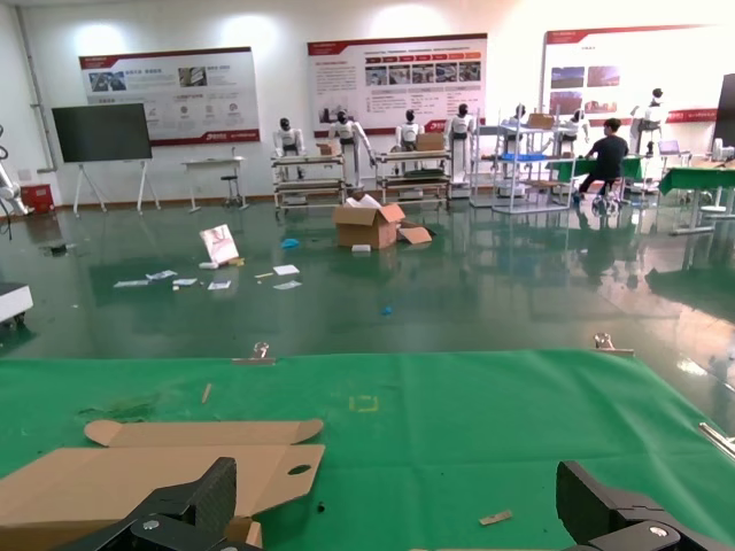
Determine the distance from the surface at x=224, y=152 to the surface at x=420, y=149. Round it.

3.1 m

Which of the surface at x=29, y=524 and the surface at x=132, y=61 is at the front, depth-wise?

the surface at x=29, y=524

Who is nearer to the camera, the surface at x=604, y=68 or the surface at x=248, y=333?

the surface at x=248, y=333

